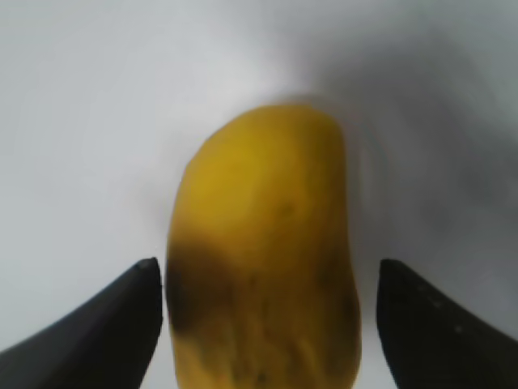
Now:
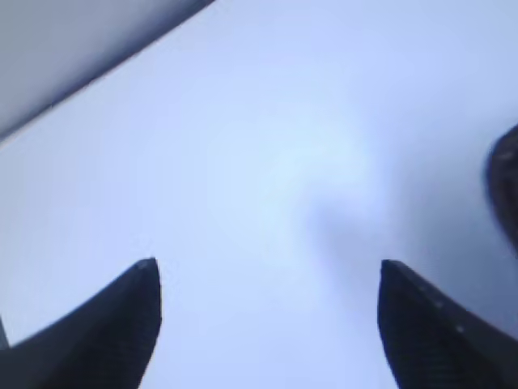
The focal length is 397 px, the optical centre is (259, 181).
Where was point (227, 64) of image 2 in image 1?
out of view
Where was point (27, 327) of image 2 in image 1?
out of view
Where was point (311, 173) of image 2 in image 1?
out of view
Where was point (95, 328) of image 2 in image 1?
on the gripper
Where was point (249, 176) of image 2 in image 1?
out of view
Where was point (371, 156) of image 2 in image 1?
out of view
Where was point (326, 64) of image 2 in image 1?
out of view
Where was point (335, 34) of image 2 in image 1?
out of view
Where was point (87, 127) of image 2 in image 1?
out of view
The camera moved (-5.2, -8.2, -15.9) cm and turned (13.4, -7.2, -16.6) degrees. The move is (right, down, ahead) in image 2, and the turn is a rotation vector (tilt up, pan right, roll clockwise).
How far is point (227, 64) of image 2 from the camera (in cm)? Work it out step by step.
In image 1: out of view, so can't triangulate
Depth ≈ 34.3 cm
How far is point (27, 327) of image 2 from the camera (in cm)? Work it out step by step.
In image 1: out of view, so can't triangulate
Depth ≈ 39.6 cm
